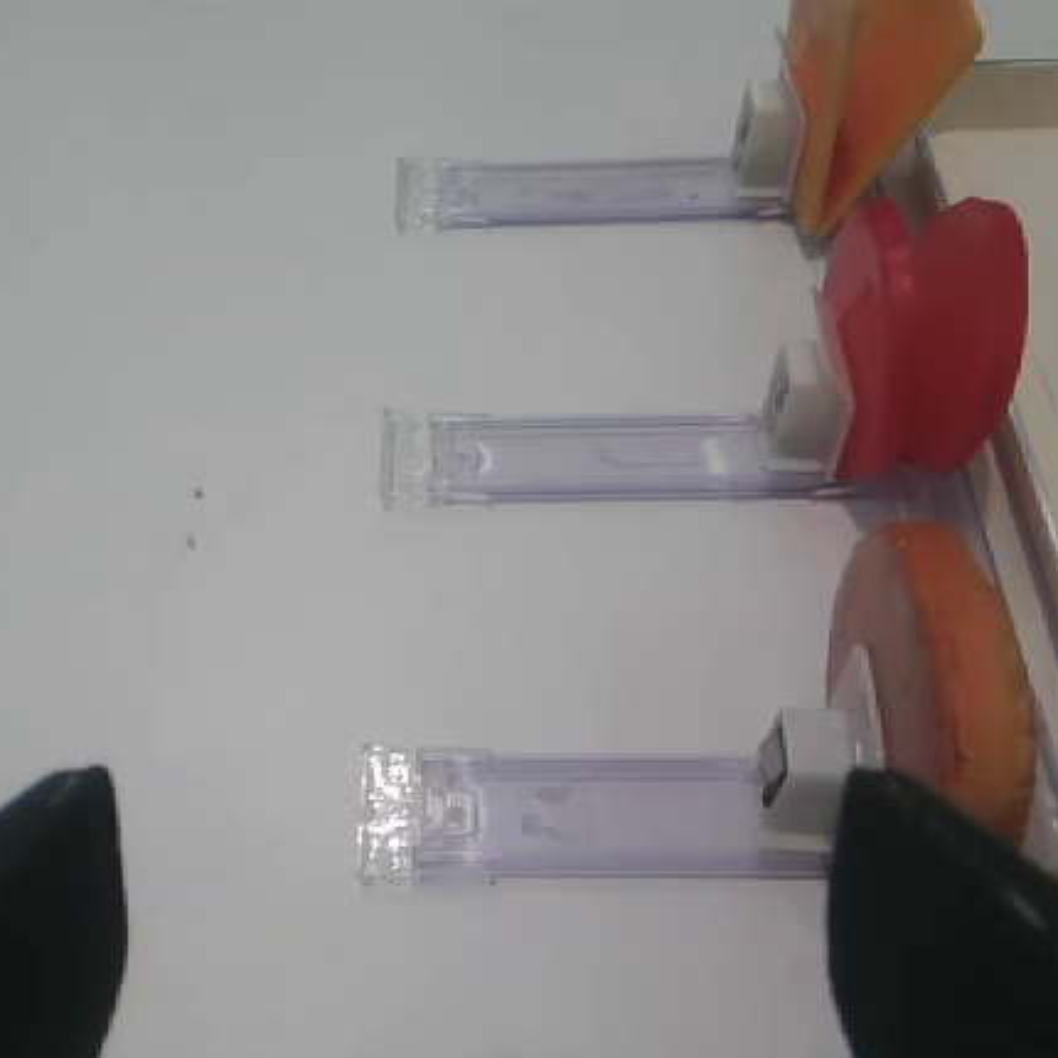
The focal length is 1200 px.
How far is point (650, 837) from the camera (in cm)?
32.8
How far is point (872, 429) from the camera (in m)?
0.357
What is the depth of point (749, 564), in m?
0.378
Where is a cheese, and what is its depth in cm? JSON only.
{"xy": [874, 75], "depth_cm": 41.9}
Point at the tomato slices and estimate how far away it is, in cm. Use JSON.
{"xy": [931, 333], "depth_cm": 34.0}
